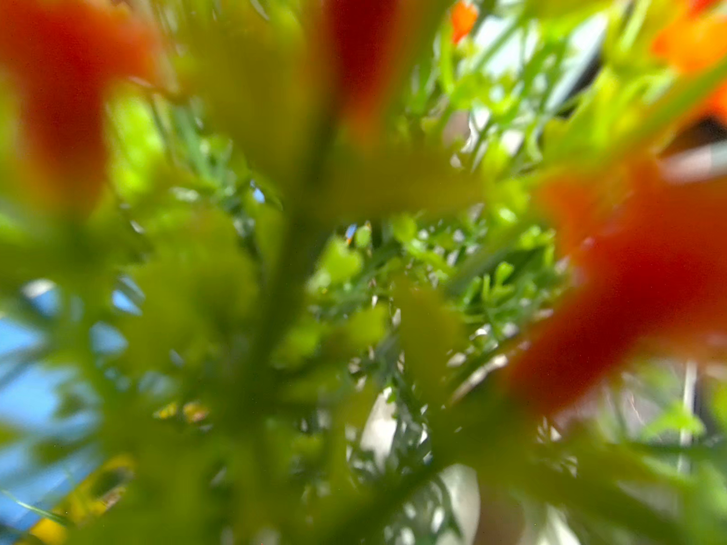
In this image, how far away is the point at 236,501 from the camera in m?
0.067

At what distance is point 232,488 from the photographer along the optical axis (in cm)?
6.8

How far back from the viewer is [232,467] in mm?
67

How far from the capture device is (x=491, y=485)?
64 mm

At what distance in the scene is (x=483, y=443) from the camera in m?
0.068

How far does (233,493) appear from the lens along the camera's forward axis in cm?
6.8

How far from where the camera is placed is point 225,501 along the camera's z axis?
0.066m
